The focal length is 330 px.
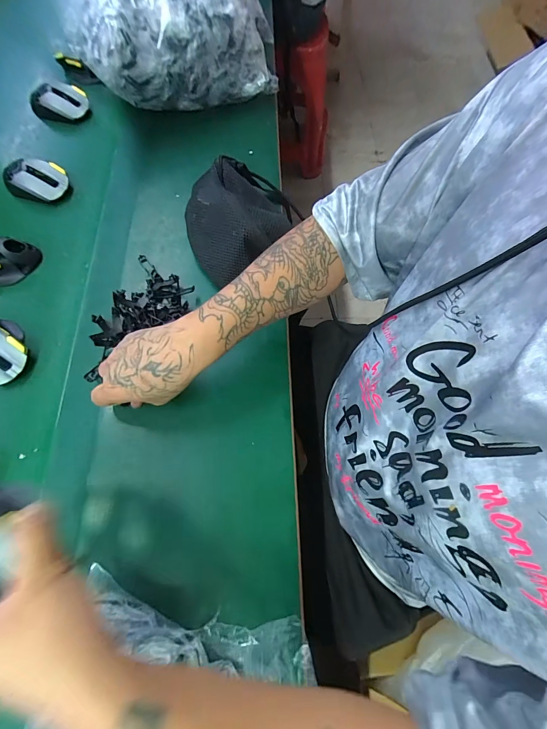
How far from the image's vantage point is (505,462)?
20.0 centimetres

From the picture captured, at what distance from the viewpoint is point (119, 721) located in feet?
0.58

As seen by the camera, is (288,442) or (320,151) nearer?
(288,442)

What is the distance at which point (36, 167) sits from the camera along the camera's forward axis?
0.52 meters

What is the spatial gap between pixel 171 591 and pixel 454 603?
285 millimetres

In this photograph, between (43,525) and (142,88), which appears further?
(142,88)

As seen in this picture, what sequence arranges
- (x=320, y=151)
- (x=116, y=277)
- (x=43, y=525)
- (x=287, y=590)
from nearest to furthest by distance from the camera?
1. (x=43, y=525)
2. (x=287, y=590)
3. (x=116, y=277)
4. (x=320, y=151)

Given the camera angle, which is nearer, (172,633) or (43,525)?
(43,525)

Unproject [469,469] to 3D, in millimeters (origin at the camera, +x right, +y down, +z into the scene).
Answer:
(132, 71, 221)

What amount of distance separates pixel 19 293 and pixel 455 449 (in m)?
0.59

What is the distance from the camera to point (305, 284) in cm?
36.6

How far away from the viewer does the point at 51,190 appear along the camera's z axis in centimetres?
52.4

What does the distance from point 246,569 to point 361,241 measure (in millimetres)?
388

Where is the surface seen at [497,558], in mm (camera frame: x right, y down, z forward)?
(136, 118, 199)

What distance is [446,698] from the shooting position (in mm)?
227

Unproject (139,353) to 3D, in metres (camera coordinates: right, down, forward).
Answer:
(-0.141, -0.011, 0.344)

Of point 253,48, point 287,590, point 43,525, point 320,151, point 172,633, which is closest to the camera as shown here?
point 43,525

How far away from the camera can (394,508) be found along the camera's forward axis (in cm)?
31.1

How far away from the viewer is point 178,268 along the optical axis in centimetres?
49.7

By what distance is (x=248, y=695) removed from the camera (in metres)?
0.22

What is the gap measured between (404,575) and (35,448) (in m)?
0.45

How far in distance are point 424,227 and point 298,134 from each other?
1.30m

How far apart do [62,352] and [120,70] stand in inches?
17.09
